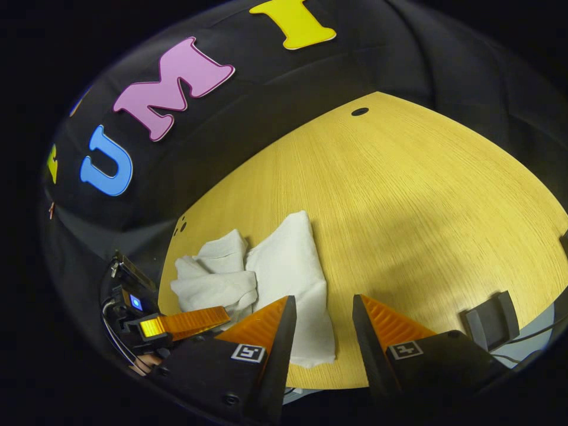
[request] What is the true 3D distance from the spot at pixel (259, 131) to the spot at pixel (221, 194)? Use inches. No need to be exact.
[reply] 11 in.
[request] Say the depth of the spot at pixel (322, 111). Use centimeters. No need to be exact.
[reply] 57 cm.
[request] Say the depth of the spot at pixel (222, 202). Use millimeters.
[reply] 609 mm.
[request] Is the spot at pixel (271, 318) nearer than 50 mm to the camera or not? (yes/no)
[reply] No.
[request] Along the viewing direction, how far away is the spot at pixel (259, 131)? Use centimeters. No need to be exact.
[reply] 60 cm.
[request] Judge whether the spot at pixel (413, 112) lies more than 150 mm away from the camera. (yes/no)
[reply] Yes.
